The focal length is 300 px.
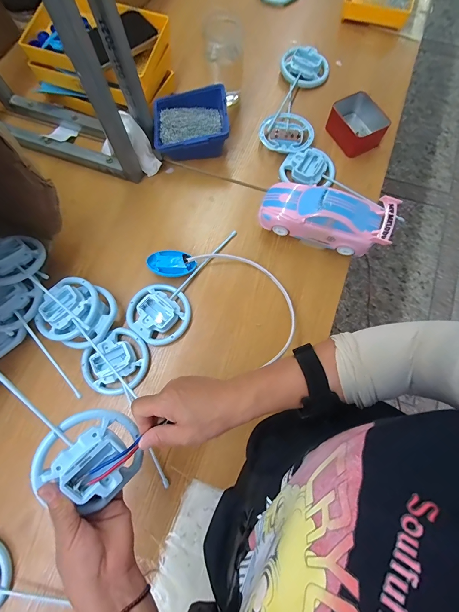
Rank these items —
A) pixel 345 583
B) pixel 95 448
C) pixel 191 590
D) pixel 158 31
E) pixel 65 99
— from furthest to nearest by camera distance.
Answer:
pixel 65 99, pixel 158 31, pixel 191 590, pixel 95 448, pixel 345 583

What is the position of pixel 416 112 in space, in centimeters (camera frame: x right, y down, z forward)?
(79.8, -82.6, 126.8)

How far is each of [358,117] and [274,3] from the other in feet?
1.231

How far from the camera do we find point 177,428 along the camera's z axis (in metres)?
0.306

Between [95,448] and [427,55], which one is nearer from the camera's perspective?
[95,448]

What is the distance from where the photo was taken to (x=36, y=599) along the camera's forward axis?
1.353ft

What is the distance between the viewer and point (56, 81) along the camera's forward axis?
0.587 metres

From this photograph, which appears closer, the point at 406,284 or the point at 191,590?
the point at 191,590

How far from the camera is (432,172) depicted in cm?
126.8

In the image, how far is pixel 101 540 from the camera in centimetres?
29.7

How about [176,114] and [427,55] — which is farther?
[427,55]

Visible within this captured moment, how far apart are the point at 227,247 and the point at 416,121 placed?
1.288 metres

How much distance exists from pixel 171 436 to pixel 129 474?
0.079m

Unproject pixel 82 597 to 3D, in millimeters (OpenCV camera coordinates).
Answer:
(-131, 260, 265)

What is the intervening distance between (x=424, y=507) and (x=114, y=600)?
11.69 inches

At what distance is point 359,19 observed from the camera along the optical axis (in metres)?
0.620

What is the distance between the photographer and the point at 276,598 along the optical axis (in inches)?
5.70

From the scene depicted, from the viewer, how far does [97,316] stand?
18.99 inches

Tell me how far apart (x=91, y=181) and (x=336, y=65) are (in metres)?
0.554

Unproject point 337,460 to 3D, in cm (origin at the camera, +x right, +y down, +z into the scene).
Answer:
(5.9, 8.4, 16.1)

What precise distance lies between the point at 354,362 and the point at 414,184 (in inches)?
52.16

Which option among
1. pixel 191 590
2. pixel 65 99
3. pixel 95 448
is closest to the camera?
pixel 95 448

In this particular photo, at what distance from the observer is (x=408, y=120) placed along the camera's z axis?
4.180ft
